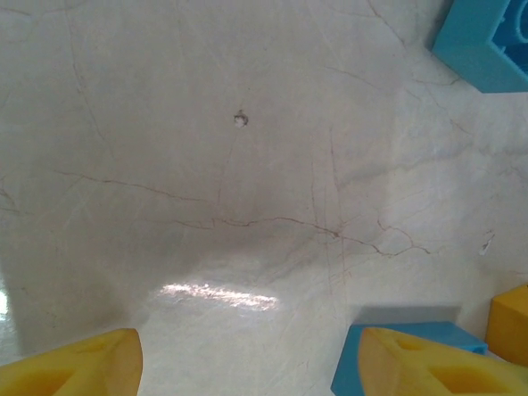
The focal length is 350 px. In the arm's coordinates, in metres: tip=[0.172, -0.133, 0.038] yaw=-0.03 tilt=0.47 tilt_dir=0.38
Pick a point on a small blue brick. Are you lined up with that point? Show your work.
Small blue brick: pixel (347, 388)
Going straight down, the gripper lands at: (217, 305)
Offset right in the image ≈ 0.050 m
Offset up in the image ≈ -0.046 m
Image right, in the arm's axes = (cos(yaw), sin(yaw)) = (cos(-0.03), sin(-0.03)) = (1.000, -0.030)
Image up, in the arm's axes = (-sin(yaw), cos(yaw)) = (0.030, 1.000)
Move = offset right × image right + offset up × image up = 0.050 × (1.000, -0.030) + (-0.046) × (0.030, 1.000) = (0.049, -0.048) m
Goal = tip + move = (0.172, -0.133) + (0.049, -0.048) = (0.221, -0.181) m
Distance to move = √(0.049² + (-0.048)²) = 0.069 m
Lined up (within 0.02 m)? 0.069 ≥ 0.02, so no
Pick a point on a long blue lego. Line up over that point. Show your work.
Long blue lego: pixel (486, 40)
Going straight down, the gripper lands at: (217, 305)
Offset right in the image ≈ 0.074 m
Offset up in the image ≈ 0.079 m
Image right, in the arm's axes = (cos(yaw), sin(yaw)) = (cos(-0.03), sin(-0.03)) = (1.000, -0.030)
Image up, in the arm's axes = (-sin(yaw), cos(yaw)) = (0.030, 1.000)
Move = offset right × image right + offset up × image up = 0.074 × (1.000, -0.030) + 0.079 × (0.030, 1.000) = (0.076, 0.077) m
Goal = tip + move = (0.172, -0.133) + (0.076, 0.077) = (0.248, -0.056) m
Distance to move = √(0.076² + 0.077²) = 0.108 m
Lined up before the move (within 0.02 m)? 0.108 ≥ 0.02, so no
